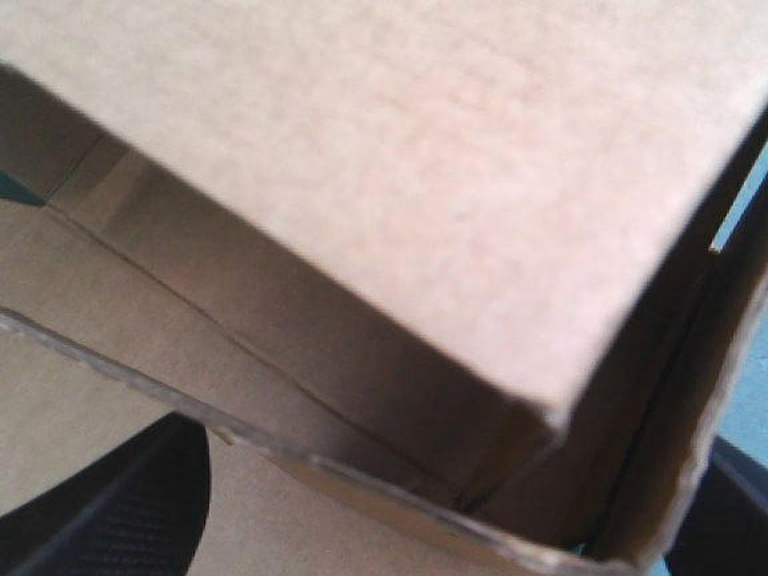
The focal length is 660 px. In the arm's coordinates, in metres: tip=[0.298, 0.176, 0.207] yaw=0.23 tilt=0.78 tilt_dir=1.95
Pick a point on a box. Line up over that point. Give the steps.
Box: at (404, 348)
Where the gripper would land: (472, 515)
Gap right in the image ~ -0.027 m
Gap up in the image ~ 0.062 m
Image right, in the arm's axes = (cos(yaw), sin(yaw)) = (cos(0.23), sin(0.23)) = (0.974, 0.228)
Image up, in the arm's axes = (-sin(yaw), cos(yaw)) = (-0.228, 0.974)
Move = gap right * image right + gap up * image up = -0.027 * (0.974, 0.228) + 0.062 * (-0.228, 0.974) = (-0.040, 0.054) m
Target = tip + move = (0.298, 0.176) + (-0.040, 0.054) = (0.258, 0.230) m
Distance to move = sqrt((-0.040)**2 + 0.054**2) = 0.067 m
Lined up before the move (within 0.02 m)? 0.067 >= 0.02, so no
